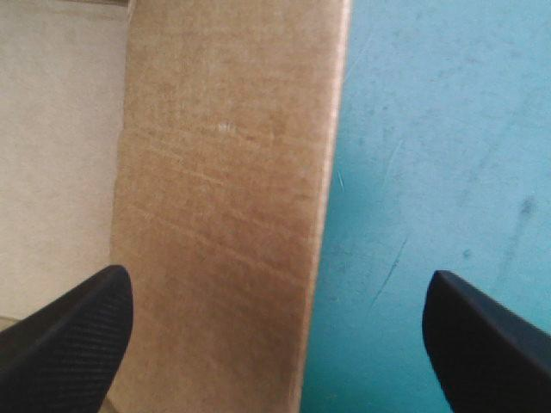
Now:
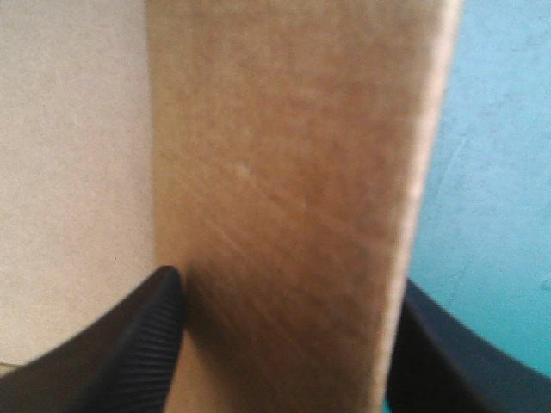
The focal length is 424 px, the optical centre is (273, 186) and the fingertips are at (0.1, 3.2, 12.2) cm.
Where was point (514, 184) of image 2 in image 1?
[438, 175]
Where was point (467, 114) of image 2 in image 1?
[401, 124]
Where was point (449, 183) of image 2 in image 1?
[391, 174]
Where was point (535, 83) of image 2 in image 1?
[447, 103]
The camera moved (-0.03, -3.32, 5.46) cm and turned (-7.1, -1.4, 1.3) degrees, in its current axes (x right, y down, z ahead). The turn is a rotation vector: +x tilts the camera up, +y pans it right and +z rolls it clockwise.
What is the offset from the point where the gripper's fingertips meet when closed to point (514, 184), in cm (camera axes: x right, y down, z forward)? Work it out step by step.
Same point in image 1: (438, 175)
Lens distortion: small
Corrected for the turn = (438, 175) rotated by (7.1, 1.4, -1.3) degrees = (451, 118)
Shift in y = 118 - 184 = -66 px
Pixels from centre = 118 - 186 = -68 px
Depth = (focal length * move down - pixels from centre * move ahead) / shift = (424 * (-3.32) - (-68) * 5.46) / (-66) = (-1407.68 - (-371.28)) / (-66) = -1036.4 / (-66) = 15.7 cm
Right of the camera: about 8.7 cm
Down from the camera: about -0.1 cm
From the fingertips = (right, down, depth) - fingertips = (8.7, -0.1, 15.7) - (0.1, 3.2, 12.2) = (8.6, -3.3, 3.5) cm
Is that point where the fingertips would close? no
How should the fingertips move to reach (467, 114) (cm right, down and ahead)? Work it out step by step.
Same point in image 1: (401, 124)
Lens distortion: small
Corrected for the turn = (401, 124) rotated by (7.1, 1.4, -1.3) degrees = (414, 65)
Shift in x = 414 - 467 = -53 px
Pixels from centre = 414 - 273 = 141 px
Depth = (focal length * move right - pixels from centre * move ahead) / shift = (424 * (-0.03) - 141 * 5.46) / (-53) = (-12.72 - 769.86) / (-53) = -782.58 / (-53) = 14.8 cm
Right of the camera = (x - centre x) * depth / focal length = (467 - 273) * 14.8 / 424 = 6.8 cm
Down from the camera = (y - centre y) * depth / focal length = (114 - 186) * 14.8 / 424 = -2.5 cm
From the fingertips = (right, down, depth) - fingertips = (6.8, -2.5, 14.8) - (0.1, 3.2, 12.2) = (6.7, -5.7, 2.6) cm
Is that point where the fingertips would close? no
